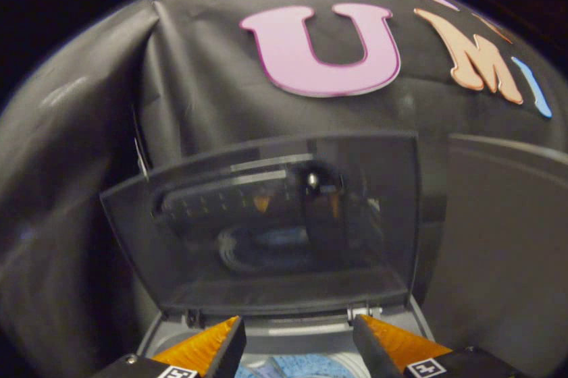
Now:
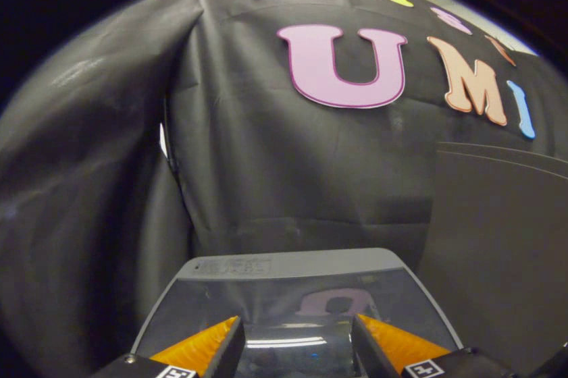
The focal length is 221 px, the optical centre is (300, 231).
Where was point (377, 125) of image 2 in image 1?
[375, 112]
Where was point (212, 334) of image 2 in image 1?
on the gripper
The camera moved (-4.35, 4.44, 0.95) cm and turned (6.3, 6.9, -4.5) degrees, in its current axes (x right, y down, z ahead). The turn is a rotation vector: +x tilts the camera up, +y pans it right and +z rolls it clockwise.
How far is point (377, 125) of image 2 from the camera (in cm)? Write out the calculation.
Match in image 1: (375, 112)
Lens distortion: too large to triangulate
Depth by eye ≈ 34.4 cm
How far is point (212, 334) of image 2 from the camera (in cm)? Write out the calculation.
Match in image 1: it moves with the camera, so can't triangulate
Depth by eye ≈ 11.0 cm
